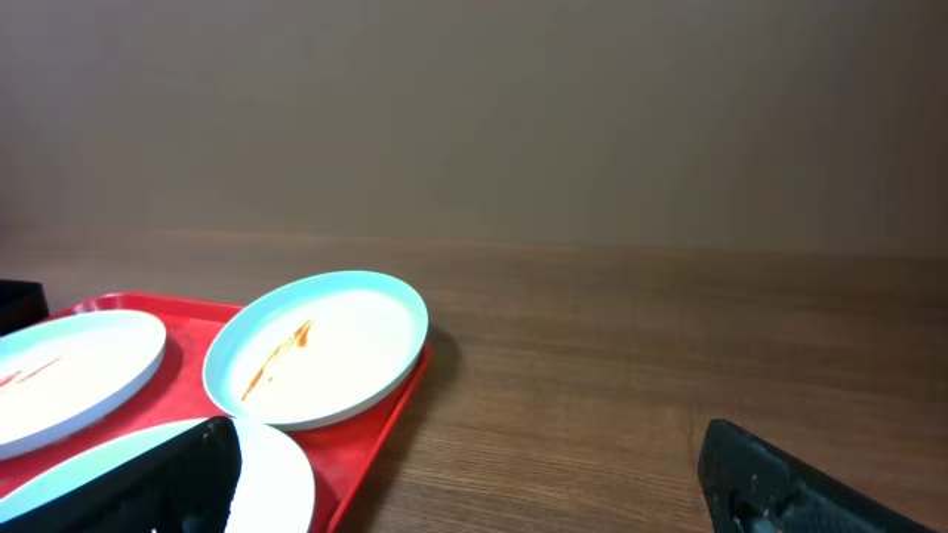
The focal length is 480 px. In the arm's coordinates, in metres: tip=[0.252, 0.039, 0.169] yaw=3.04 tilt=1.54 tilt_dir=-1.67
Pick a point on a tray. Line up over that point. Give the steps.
Tray: at (382, 412)
Where the gripper would land: below the picture
Error right in the picture ≈ -0.072 m
Error up in the picture ≈ 0.197 m
Picture right, in the arm's axes = (cos(yaw), sin(yaw)) = (cos(3.04), sin(3.04)) = (-0.995, 0.101)
Picture up, in the arm's axes = (-sin(yaw), cos(yaw)) = (-0.101, -0.995)
Move = error right × picture right + error up × picture up = -0.072 × (-0.995, 0.101) + 0.197 × (-0.101, -0.995) = (0.052, -0.203) m
Target = tip + move = (0.252, 0.039) + (0.052, -0.203) = (0.304, -0.164) m
Length of the move = √(0.052² + (-0.203)²) = 0.210 m
Lined up before the move (within 0.02 m)? 0.210 ≥ 0.02, so no
